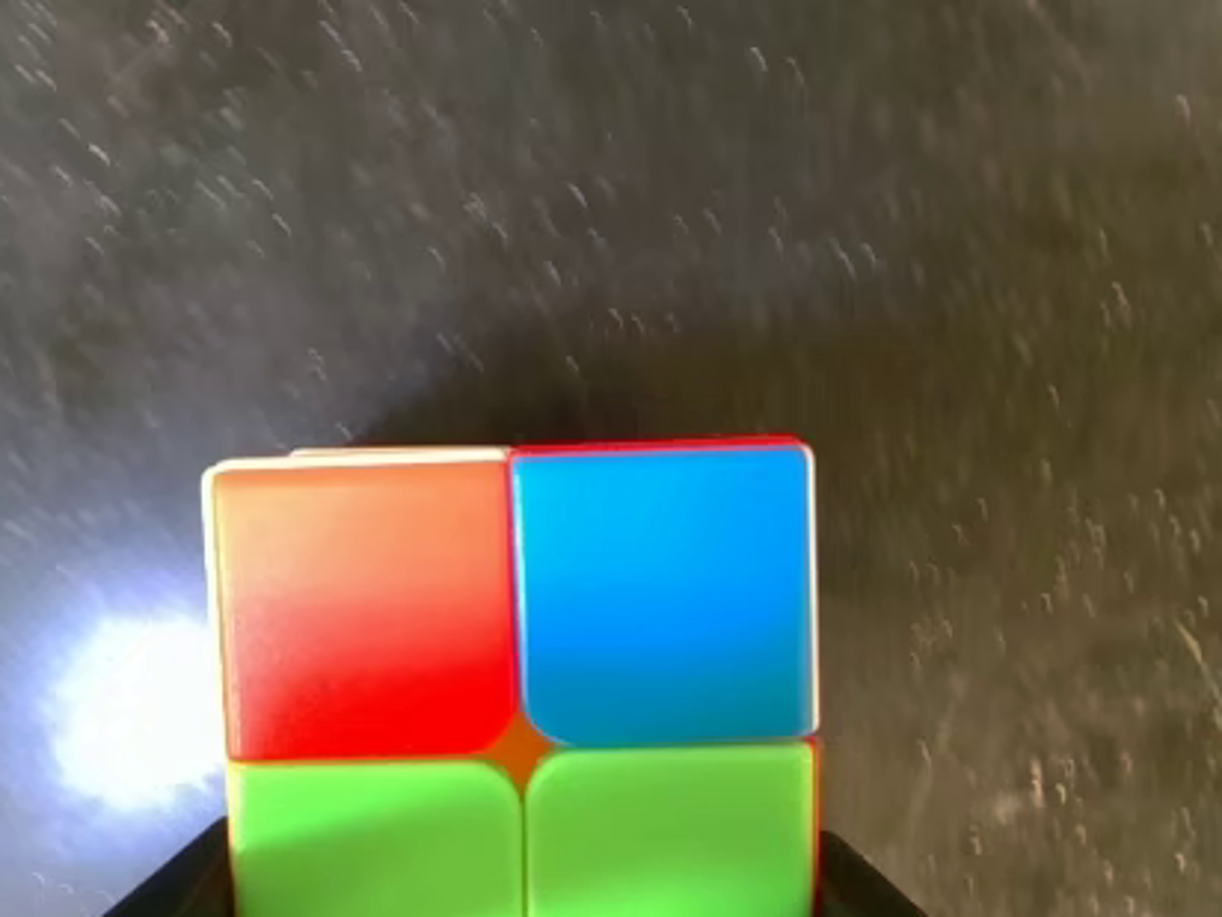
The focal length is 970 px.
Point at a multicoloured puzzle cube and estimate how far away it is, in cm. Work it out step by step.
Location: (514, 618)
Edges: (230, 749), (814, 732)
Size in pixels = sqrt((814 - 230)^2 + (749 - 732)^2) = 584 px
Physical size: about 4.8 cm
Distance from the camera = focal length * physical size / size in pixels = 970 * 4.8 / 584 = 8.0 cm
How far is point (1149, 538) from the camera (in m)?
0.129
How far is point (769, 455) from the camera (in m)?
0.079
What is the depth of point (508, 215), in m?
0.127
